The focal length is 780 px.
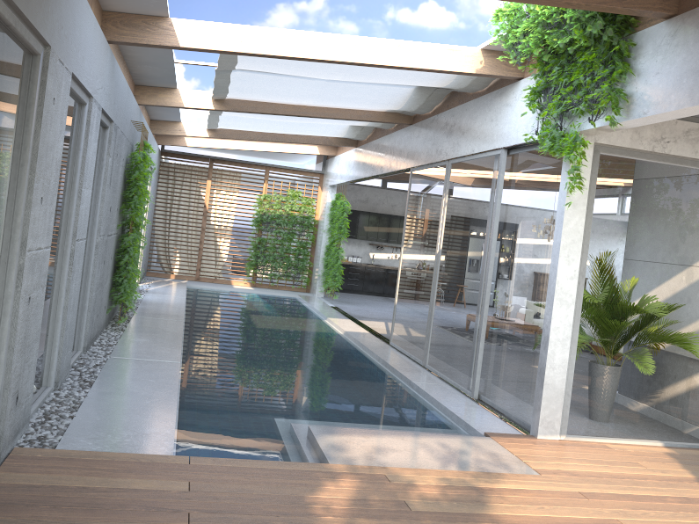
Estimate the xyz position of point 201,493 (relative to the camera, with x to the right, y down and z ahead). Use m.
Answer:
(-0.85, 1.33, 4.55)

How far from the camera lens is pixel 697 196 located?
23.3 feet

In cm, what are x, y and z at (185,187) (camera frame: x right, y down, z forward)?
(-416, -189, 1981)

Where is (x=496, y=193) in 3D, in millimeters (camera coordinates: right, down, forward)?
(1593, -739, 8396)

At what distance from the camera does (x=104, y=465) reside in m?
4.85

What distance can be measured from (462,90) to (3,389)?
6591 mm

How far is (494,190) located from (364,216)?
521 inches

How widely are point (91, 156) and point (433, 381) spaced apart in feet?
15.4

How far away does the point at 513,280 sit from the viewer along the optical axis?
7956 millimetres

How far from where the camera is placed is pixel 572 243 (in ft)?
22.4

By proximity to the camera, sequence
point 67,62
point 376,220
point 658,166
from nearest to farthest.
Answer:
point 67,62
point 658,166
point 376,220

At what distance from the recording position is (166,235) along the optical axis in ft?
63.5

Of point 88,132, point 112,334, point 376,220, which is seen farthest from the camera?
point 376,220

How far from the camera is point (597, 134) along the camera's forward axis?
682 centimetres

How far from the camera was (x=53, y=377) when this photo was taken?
21.6 ft

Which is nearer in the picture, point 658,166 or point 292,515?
point 292,515

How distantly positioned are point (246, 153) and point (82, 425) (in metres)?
14.4

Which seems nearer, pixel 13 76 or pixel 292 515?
pixel 13 76

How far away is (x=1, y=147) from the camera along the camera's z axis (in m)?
4.05

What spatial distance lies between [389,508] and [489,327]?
4062mm

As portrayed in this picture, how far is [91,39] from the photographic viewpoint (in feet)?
20.0

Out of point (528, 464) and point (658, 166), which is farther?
point (658, 166)

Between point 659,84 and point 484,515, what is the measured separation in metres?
3.25
